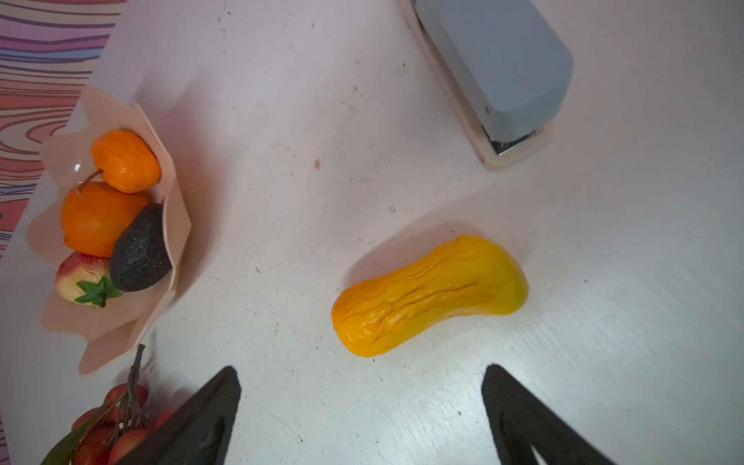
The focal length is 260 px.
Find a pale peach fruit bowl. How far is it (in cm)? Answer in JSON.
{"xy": [177, 225], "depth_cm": 22.1}
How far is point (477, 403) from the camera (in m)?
0.171
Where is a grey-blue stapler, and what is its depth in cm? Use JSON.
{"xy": [495, 73], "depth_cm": 11.5}
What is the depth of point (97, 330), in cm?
27.8
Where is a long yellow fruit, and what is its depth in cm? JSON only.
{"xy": [430, 293], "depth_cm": 14.3}
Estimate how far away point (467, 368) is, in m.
0.174
